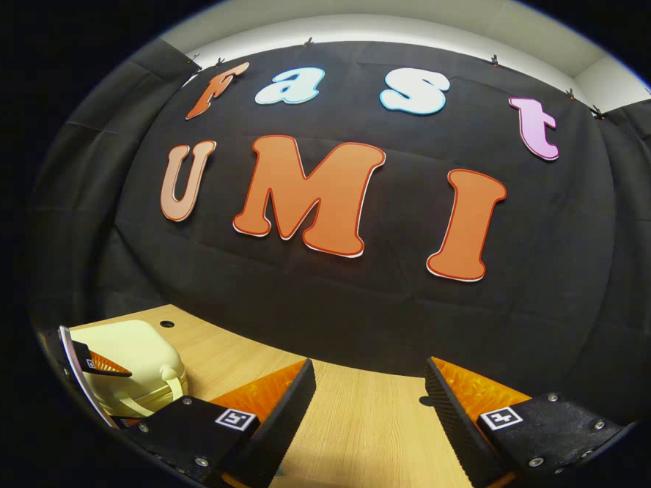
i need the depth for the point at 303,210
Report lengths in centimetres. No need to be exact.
Around 54 centimetres.
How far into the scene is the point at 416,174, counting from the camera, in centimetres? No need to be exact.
Around 48 centimetres.
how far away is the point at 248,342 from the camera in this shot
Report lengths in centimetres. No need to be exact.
Around 63 centimetres.
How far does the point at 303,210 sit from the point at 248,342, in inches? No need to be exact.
Around 18 inches.
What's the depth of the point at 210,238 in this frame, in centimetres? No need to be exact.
Around 62 centimetres.
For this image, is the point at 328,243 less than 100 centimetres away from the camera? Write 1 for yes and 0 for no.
1
